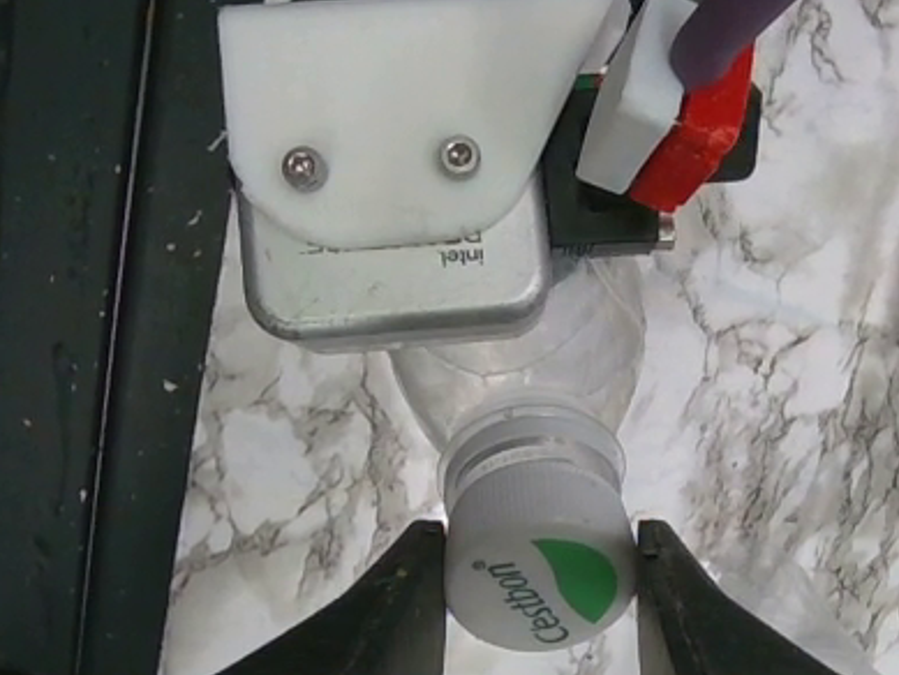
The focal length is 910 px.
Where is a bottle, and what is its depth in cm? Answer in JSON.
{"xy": [521, 412], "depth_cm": 15.4}
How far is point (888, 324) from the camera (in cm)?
40.9
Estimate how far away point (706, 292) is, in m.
0.388
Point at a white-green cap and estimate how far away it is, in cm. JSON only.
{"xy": [541, 551], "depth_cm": 13.9}
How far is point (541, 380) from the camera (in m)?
0.160
